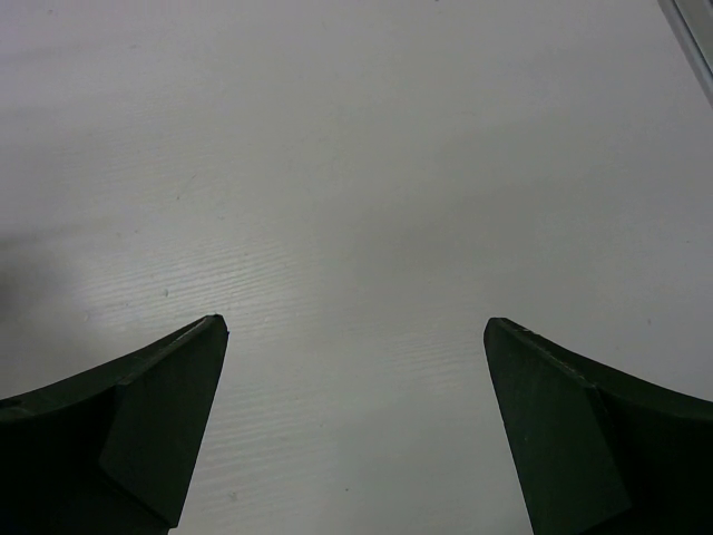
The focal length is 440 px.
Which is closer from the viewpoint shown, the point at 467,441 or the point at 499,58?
the point at 467,441

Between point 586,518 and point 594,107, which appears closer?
point 586,518

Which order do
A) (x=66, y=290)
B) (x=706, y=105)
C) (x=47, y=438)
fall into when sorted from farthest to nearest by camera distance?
(x=706, y=105)
(x=66, y=290)
(x=47, y=438)

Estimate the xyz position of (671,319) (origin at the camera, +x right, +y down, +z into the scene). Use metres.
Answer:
(0.196, 0.033, 0.267)

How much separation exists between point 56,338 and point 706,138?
0.46 metres

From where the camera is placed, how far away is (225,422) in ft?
0.85

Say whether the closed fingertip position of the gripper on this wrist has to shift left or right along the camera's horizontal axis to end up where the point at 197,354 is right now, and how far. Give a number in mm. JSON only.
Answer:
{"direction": "left", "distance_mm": 45}

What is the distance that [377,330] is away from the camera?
0.892ft

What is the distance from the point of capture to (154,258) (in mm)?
291

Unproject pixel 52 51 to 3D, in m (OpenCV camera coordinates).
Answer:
(-0.238, -0.170, 0.344)

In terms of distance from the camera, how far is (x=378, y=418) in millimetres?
257

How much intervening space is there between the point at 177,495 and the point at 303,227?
0.20m

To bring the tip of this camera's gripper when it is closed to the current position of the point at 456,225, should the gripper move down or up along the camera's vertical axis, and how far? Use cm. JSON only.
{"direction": "up", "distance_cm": 4.7}

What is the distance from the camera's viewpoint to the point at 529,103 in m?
0.31

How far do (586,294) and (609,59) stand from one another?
0.603ft

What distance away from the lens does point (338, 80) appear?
32.6cm

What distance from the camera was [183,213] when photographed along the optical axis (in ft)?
0.98

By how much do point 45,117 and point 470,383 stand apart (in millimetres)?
359

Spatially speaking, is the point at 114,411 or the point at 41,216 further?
the point at 41,216

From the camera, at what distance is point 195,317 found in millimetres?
278

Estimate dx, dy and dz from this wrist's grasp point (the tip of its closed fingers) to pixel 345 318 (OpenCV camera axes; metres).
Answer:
(-0.004, 0.012, 0.126)

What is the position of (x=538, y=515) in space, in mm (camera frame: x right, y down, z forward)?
(46, 61, 106)

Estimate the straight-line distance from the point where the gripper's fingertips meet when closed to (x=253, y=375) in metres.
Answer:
0.14

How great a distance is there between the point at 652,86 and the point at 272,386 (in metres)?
0.34

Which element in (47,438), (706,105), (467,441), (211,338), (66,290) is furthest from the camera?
(706,105)

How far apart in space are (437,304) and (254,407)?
127mm

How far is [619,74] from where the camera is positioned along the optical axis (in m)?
0.32
